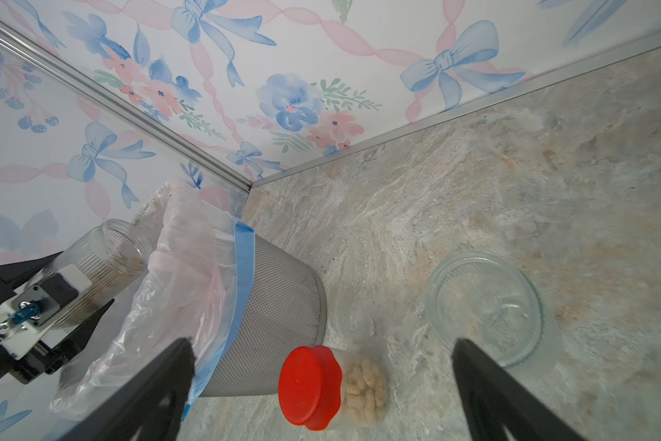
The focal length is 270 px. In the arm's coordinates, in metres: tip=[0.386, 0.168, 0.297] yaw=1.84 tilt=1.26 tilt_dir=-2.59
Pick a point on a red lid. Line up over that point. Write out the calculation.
Red lid: pixel (309, 380)
Going straight down, the gripper lands at: (521, 412)
Error right in the picture: about -0.158 m
Error up in the picture: about 0.022 m
Picture right, in the arm's axes = (cos(yaw), sin(yaw)) = (cos(1.84), sin(1.84)) = (-0.266, 0.964)
Picture up, in the arm's axes = (-sin(yaw), cos(yaw)) = (-0.964, -0.266)
Move = error right * picture right + error up * picture up = -0.158 * (-0.266, 0.964) + 0.022 * (-0.964, -0.266) = (0.021, -0.158) m
New position = tip + move = (0.386, 0.168) + (0.021, -0.158) = (0.407, 0.010) m
Length of the move = sqrt(0.021^2 + (-0.158)^2) = 0.159 m
Already lined up (within 0.02 m)? 0.159 >= 0.02, so no
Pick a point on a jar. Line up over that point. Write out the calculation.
Jar: pixel (333, 391)
Going straight down, the gripper lands at: (521, 412)
Error right in the picture: about -0.139 m
Error up in the picture: about 0.015 m
Picture right, in the arm's axes = (cos(yaw), sin(yaw)) = (cos(1.84), sin(1.84)) = (-0.266, 0.964)
Picture up, in the arm's axes = (-sin(yaw), cos(yaw)) = (-0.964, -0.266)
Move = error right * picture right + error up * picture up = -0.139 * (-0.266, 0.964) + 0.015 * (-0.964, -0.266) = (0.023, -0.138) m
New position = tip + move = (0.386, 0.168) + (0.023, -0.138) = (0.409, 0.030) m
Length of the move = sqrt(0.023^2 + (-0.138)^2) = 0.140 m
Already lined up (within 0.02 m)? 0.140 >= 0.02, so no
